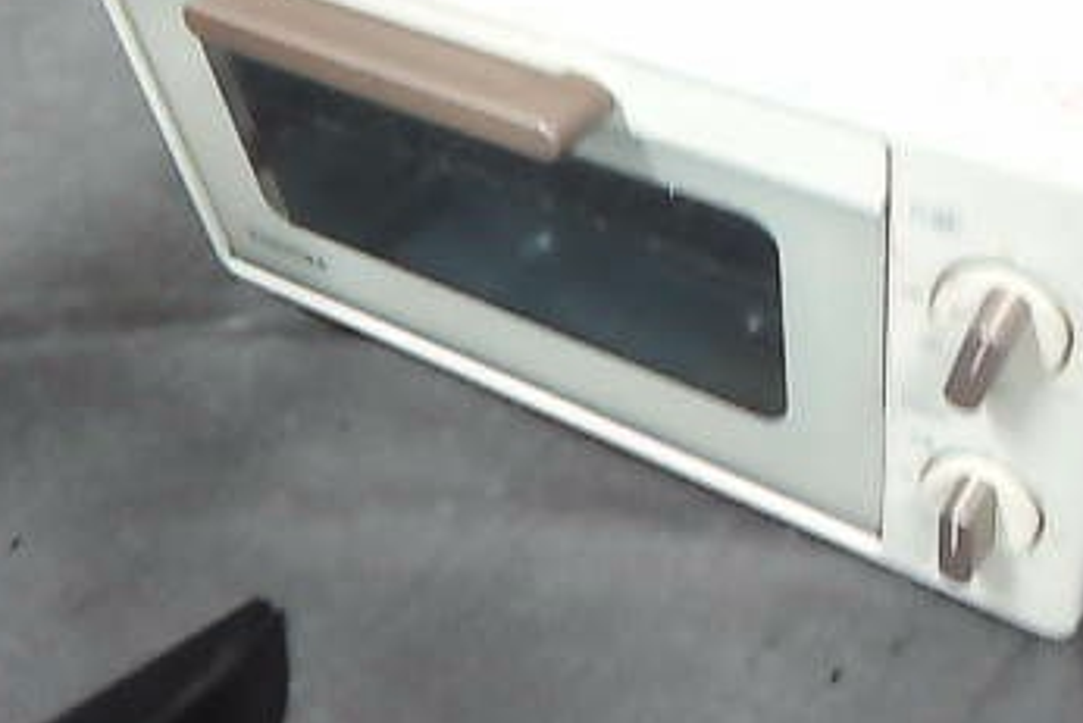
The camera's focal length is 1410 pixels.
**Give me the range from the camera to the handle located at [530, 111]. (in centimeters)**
Close to 37 cm.

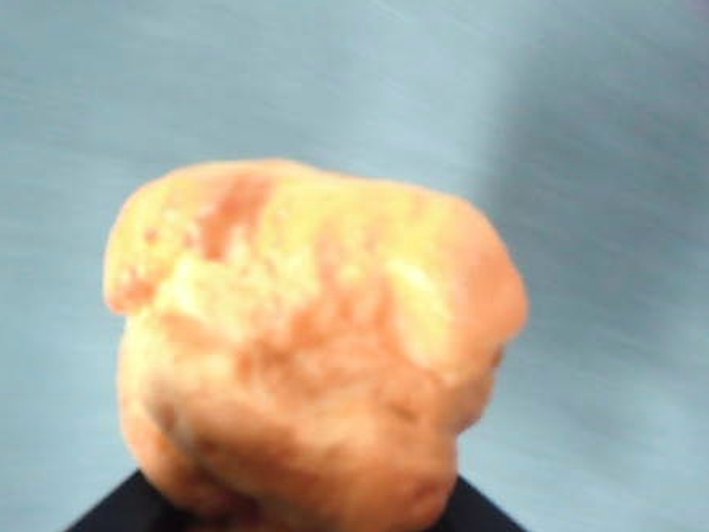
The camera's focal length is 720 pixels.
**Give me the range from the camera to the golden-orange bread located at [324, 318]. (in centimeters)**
Close to 8 cm.

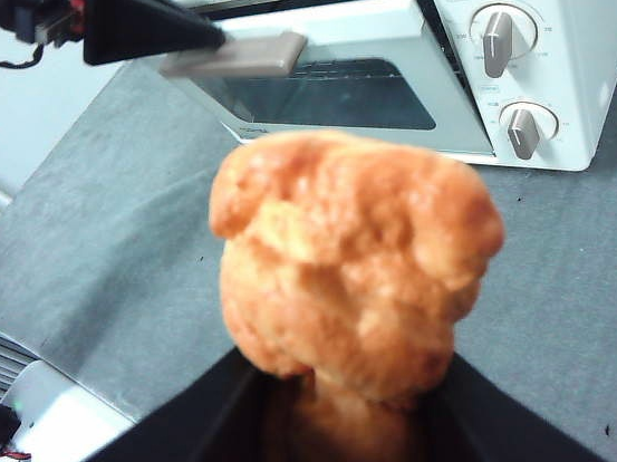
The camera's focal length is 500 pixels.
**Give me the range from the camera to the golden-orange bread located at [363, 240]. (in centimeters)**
Close to 8 cm.

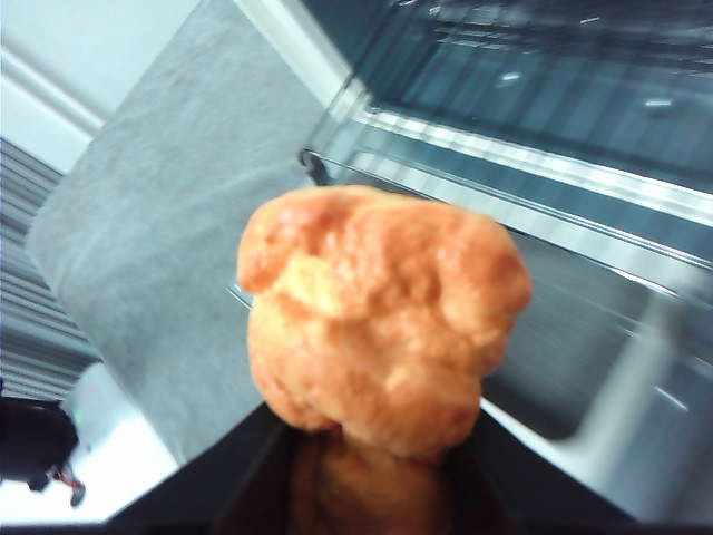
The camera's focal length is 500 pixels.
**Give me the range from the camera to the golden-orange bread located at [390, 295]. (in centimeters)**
Close to 8 cm.

